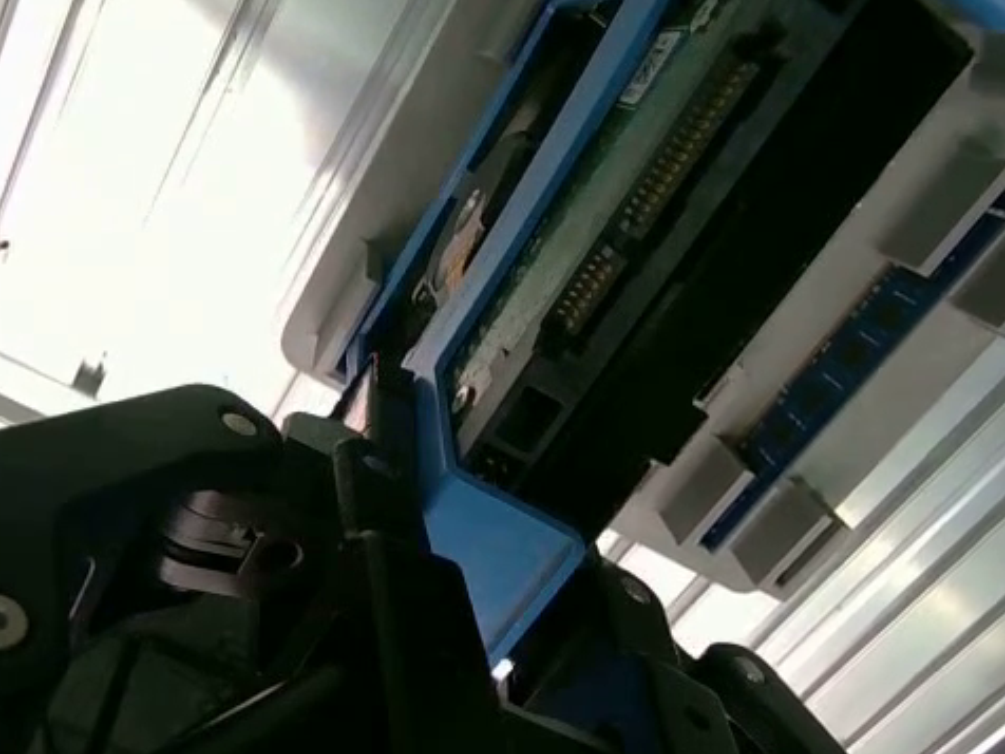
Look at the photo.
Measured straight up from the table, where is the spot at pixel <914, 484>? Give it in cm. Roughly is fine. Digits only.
0
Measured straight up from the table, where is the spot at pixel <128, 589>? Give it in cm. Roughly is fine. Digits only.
18
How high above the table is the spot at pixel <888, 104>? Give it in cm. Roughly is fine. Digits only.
16
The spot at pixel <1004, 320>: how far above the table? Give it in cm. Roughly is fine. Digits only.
3
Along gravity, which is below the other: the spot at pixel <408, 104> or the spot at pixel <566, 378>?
spot at pixel <408, 104>
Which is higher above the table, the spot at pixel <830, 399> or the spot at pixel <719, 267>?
spot at pixel <719, 267>
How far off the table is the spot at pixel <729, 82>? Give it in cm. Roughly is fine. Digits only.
15
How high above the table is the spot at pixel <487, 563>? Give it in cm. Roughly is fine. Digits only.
16
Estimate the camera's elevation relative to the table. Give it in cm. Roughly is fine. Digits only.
27
